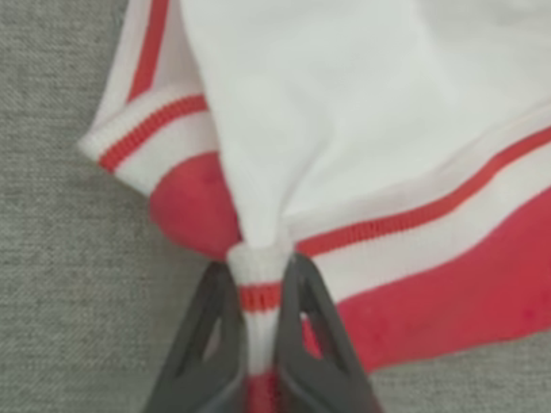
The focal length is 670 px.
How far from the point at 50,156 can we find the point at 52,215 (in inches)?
0.51

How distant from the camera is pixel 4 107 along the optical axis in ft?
0.451

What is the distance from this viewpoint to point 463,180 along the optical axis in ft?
0.452

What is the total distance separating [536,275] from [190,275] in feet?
0.254

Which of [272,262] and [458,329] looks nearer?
[272,262]

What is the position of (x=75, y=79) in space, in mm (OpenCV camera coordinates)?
(-44, -28, 142)

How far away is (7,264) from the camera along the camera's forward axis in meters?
0.131

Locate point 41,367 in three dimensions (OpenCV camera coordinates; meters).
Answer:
(-0.047, 0.033, 0.129)

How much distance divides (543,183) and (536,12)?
0.039 metres

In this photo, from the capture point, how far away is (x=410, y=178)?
13.4 cm

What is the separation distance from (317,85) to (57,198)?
58 mm

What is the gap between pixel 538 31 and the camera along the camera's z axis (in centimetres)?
15.3

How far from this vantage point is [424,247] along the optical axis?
130 mm

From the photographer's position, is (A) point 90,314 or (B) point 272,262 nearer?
(B) point 272,262

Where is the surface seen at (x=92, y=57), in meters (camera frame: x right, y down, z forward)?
(-0.040, -0.033, 0.144)

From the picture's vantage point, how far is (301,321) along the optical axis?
90mm

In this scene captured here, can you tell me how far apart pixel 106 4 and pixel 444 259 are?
9.2 cm

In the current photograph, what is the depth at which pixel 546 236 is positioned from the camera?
150 millimetres

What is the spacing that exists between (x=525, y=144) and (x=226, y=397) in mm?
100

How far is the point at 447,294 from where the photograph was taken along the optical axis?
0.444ft

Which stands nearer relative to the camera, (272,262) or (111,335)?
(272,262)
